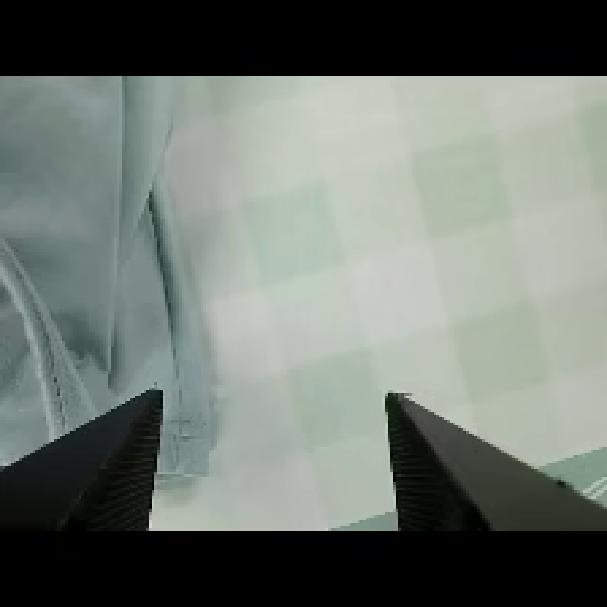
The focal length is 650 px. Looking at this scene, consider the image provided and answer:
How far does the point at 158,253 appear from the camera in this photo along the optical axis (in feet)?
0.945

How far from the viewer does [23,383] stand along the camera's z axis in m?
0.283

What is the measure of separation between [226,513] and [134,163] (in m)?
0.163

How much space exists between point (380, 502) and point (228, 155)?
0.571ft

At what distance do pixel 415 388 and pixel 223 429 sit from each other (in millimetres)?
91

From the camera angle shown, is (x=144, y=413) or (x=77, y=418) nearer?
(x=144, y=413)

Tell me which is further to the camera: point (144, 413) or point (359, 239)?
point (359, 239)

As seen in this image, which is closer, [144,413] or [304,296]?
[144,413]

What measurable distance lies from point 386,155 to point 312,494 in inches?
6.24

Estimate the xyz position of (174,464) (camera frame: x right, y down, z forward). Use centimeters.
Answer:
(-4.9, 6.8, 29.5)

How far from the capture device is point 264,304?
293 millimetres

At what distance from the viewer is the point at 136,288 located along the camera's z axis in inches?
11.35

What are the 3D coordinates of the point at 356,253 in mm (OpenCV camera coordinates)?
(33, -27, 293)

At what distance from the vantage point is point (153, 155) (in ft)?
0.912

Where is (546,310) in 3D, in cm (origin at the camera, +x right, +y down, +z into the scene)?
(12.2, -0.2, 30.2)

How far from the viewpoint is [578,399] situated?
0.308 m

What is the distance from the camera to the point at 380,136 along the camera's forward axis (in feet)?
0.946

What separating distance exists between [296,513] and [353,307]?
0.100 metres

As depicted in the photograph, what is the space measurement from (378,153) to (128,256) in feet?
0.391

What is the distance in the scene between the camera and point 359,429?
0.302 meters

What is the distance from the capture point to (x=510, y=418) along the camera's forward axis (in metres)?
0.306
